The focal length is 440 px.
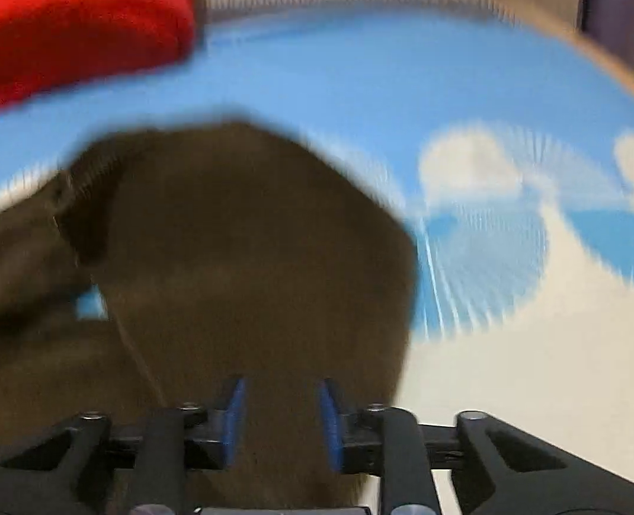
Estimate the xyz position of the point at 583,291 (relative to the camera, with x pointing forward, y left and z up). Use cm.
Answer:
(30.1, -20.9, -2.3)

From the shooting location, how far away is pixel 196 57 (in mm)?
677

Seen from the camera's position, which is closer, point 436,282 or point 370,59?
point 436,282

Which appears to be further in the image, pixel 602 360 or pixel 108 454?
pixel 602 360

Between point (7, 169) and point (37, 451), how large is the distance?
0.541 metres

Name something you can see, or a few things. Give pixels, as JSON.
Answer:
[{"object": "folded red blanket", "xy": [63, 34]}, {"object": "pants", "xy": [241, 242]}]

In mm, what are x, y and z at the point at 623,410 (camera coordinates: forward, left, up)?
(227, -204, -95)

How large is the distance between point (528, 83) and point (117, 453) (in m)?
0.690

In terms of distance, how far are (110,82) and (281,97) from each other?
320 millimetres

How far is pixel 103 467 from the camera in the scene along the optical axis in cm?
7.2

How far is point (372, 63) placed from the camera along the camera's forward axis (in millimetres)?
618

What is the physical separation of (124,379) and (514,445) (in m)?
0.216

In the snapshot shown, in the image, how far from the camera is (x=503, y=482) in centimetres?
6.2

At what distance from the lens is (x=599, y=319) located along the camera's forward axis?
0.924ft

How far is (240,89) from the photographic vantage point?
56.1cm

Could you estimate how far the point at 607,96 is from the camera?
564 millimetres

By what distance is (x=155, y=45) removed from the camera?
64.9cm

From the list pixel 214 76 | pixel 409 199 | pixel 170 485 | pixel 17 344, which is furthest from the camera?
pixel 214 76
